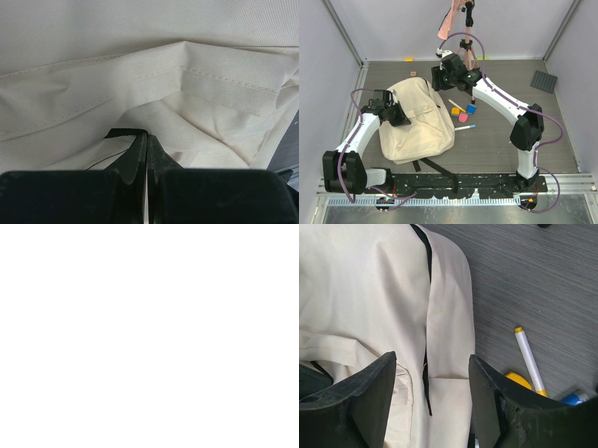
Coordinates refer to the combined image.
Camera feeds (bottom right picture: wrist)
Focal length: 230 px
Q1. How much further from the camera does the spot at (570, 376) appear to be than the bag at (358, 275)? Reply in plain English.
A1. Roughly 57 mm farther from the camera.

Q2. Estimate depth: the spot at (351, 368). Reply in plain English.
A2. Maybe 293 mm.

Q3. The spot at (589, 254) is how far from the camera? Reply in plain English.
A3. It's 322 mm away.

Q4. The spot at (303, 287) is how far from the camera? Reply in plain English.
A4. Depth: 311 mm.

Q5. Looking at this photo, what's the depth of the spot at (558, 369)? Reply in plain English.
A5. Approximately 329 mm.

